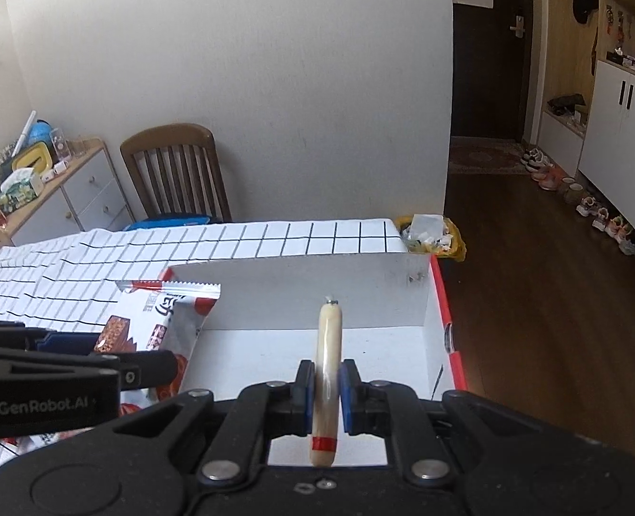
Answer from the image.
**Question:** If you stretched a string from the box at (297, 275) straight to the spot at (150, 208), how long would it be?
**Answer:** 1164 millimeters.

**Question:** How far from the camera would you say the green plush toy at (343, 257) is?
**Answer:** Not in this picture.

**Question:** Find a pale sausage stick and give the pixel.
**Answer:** (329, 342)

